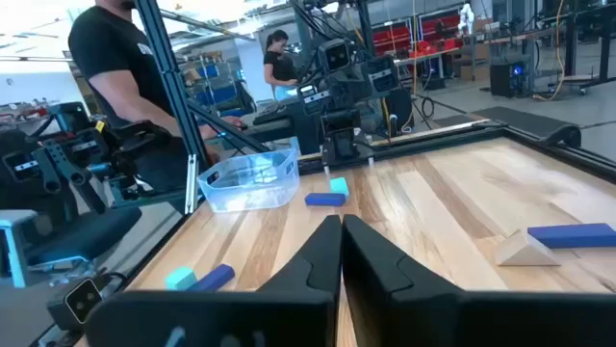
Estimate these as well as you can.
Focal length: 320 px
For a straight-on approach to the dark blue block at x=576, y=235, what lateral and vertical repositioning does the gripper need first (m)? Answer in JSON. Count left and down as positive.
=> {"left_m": -0.276, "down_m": 0.125}
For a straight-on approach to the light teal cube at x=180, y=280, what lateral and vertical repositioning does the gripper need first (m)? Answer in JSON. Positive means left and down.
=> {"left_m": 0.180, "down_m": 0.210}
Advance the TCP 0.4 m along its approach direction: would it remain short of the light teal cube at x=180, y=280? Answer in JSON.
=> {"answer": false}
